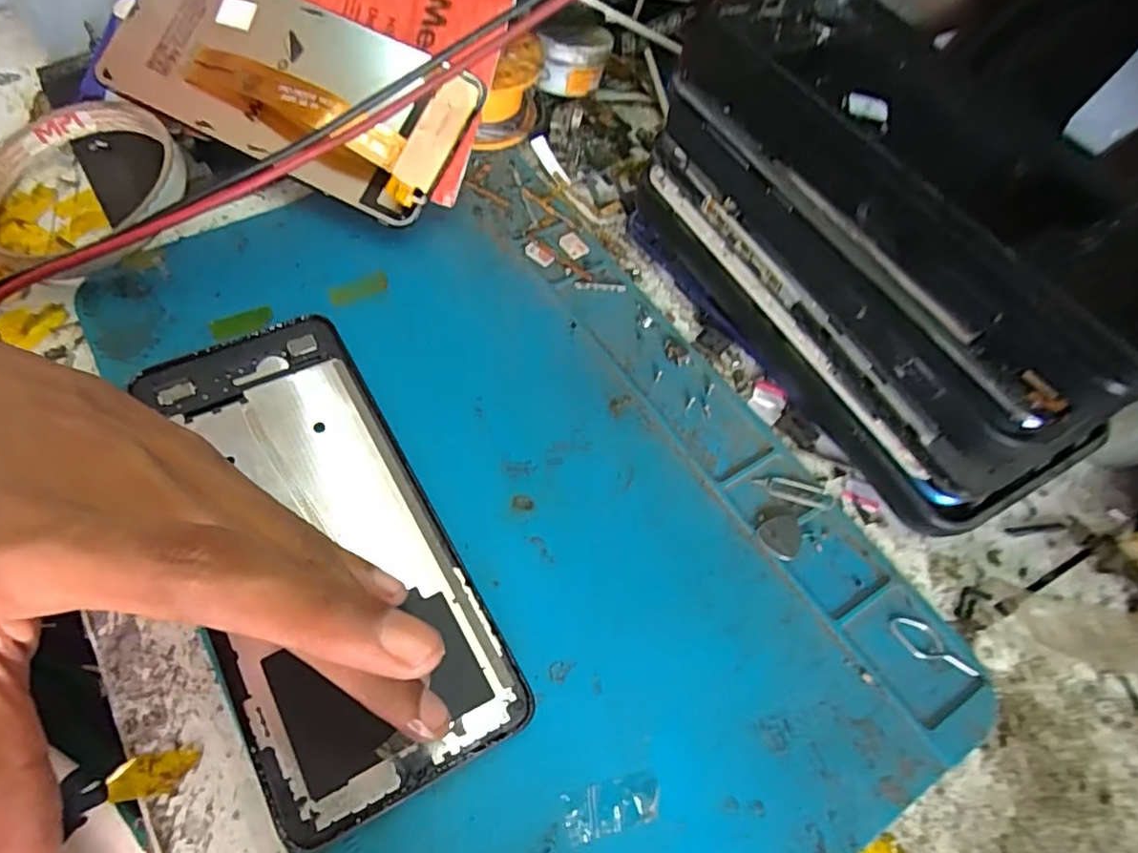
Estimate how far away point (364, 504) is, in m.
0.19
